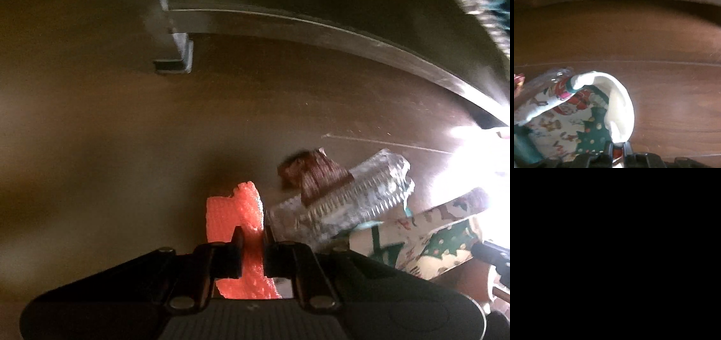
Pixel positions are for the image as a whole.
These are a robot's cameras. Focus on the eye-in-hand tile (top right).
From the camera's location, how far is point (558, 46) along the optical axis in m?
0.307

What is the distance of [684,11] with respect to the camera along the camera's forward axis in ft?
0.957

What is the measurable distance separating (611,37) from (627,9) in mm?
59

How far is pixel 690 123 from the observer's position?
0.269 m

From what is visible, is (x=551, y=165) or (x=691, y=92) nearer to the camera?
(x=551, y=165)

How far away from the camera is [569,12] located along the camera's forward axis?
313mm

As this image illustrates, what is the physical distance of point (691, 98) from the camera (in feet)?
0.899

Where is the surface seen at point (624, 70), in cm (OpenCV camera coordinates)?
(1.0, -2.2, 29.1)

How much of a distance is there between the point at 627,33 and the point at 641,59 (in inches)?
2.02

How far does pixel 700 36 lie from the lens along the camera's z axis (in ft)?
0.931

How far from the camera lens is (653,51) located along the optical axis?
28.9 centimetres

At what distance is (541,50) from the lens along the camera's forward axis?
1.017 feet

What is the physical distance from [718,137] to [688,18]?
212mm

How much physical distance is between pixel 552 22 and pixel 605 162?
0.972 feet

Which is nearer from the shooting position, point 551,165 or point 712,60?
point 551,165

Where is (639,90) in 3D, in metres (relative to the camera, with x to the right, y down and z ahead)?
(0.034, 0.010, 0.284)

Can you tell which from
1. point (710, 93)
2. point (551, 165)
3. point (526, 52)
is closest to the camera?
point (551, 165)

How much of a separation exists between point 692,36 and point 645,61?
9.4 cm

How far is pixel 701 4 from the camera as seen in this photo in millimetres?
291

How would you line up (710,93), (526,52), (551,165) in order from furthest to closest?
(526,52), (710,93), (551,165)

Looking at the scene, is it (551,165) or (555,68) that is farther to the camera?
(555,68)

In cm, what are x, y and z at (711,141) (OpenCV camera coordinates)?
(15.6, 9.1, 26.1)

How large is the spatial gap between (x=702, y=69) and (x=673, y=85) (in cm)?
5.8
